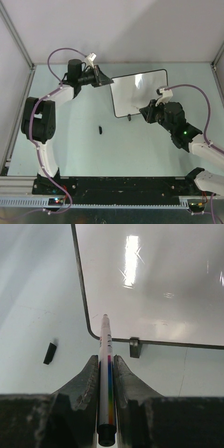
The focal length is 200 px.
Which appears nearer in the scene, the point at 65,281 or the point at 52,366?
the point at 52,366

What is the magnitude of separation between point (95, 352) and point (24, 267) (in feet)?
1.054

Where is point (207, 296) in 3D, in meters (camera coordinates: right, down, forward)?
(0.115, -0.048, 0.246)

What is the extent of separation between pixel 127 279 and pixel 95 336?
0.107 metres

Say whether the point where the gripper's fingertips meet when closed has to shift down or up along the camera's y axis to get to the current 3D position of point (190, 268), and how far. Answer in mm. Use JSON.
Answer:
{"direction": "up", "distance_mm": 97}

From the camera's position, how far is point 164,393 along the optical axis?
0.964 feet

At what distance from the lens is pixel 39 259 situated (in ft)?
1.631

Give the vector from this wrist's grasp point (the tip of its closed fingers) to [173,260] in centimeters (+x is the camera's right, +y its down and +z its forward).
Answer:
(7.8, -10.8, 9.2)

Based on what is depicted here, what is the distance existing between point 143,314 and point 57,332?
0.626 ft

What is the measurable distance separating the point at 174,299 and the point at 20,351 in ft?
1.057

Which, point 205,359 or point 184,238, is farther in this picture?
point 205,359

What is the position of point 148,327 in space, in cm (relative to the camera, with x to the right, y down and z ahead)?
(5.4, -1.3, 29.9)

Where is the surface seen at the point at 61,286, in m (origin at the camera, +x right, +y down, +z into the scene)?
(-0.110, -0.108, 0.438)

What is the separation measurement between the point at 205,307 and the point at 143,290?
83mm

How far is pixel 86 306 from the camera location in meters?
0.307

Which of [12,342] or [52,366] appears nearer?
[52,366]

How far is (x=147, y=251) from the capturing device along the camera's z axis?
248 millimetres

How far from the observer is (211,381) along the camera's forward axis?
279 millimetres

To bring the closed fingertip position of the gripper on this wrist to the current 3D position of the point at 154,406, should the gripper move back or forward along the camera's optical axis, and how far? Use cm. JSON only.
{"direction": "back", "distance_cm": 11.5}

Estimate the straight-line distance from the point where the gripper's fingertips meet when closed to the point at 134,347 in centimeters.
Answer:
16.8

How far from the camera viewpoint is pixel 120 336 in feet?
1.074

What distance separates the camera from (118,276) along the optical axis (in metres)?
0.278

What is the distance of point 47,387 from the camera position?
363 mm

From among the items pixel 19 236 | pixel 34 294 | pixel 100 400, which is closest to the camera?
pixel 100 400

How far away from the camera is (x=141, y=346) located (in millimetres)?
329

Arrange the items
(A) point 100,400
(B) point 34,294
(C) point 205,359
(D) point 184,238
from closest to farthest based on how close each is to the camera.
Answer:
(A) point 100,400 < (D) point 184,238 < (C) point 205,359 < (B) point 34,294

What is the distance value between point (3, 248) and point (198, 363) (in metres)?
0.601
